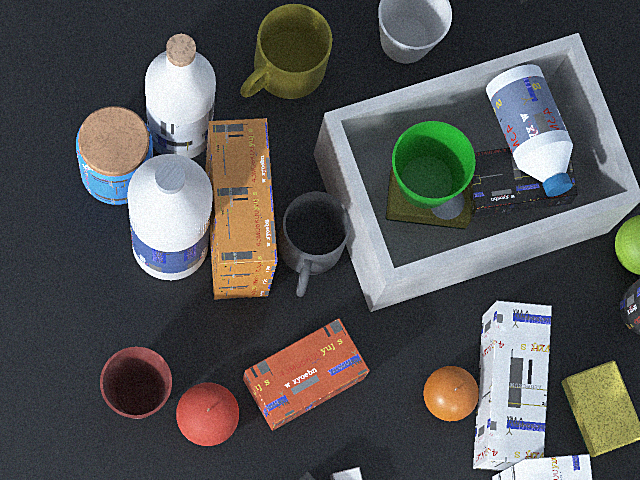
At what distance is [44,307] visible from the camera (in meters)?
2.11

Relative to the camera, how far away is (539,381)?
2.03 metres

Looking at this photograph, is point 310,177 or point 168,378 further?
point 310,177

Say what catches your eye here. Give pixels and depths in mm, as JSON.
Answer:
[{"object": "mug", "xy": [313, 235], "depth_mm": 2147}, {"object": "box", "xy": [241, 208], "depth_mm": 1944}]

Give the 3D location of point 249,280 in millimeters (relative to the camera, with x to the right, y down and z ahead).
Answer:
(-78, 45, 2029)

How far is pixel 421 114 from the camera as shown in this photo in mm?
2109

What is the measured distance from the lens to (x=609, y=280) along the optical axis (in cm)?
216.7

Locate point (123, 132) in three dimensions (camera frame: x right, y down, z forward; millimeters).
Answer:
(-215, -118, 2021)

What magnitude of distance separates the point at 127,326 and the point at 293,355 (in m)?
0.20

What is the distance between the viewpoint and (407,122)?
2.12 m

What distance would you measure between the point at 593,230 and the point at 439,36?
0.941 feet

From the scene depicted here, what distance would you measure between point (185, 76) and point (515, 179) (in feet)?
1.31

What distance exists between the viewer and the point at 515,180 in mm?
2062

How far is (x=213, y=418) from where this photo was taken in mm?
2032

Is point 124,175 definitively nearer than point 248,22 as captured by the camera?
Yes

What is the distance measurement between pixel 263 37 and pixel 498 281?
39.7 centimetres

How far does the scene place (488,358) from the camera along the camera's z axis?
2071mm
